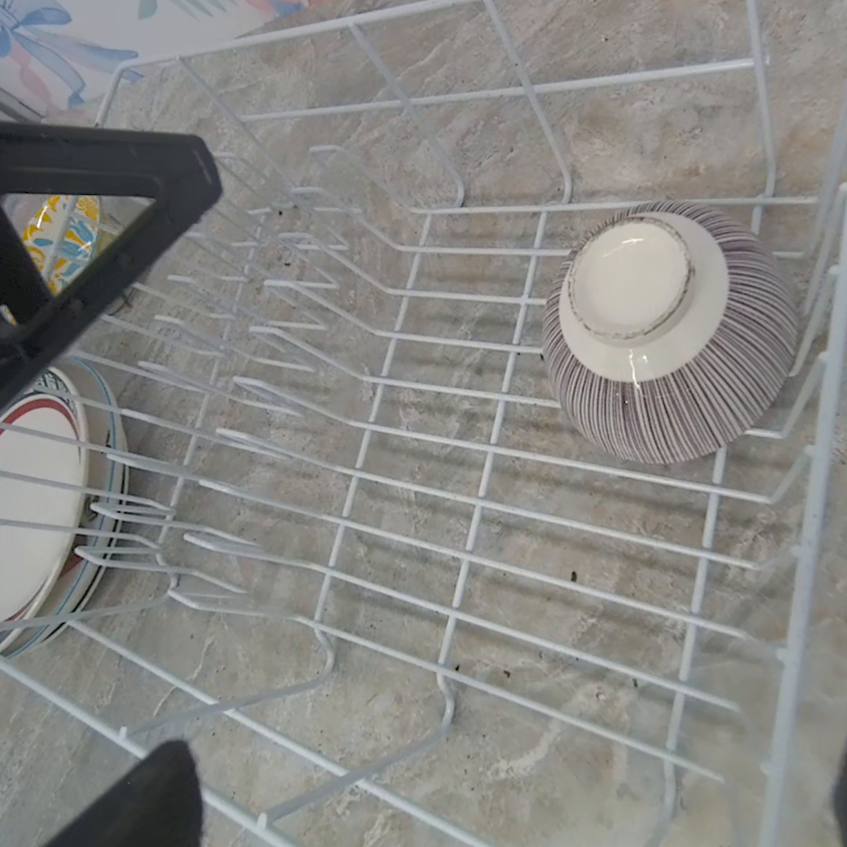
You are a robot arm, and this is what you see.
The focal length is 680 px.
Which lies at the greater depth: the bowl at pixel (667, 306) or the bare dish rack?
The bare dish rack
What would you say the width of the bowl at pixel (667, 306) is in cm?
10.2 cm
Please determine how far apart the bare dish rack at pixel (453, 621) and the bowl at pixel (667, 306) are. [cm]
17.6 cm
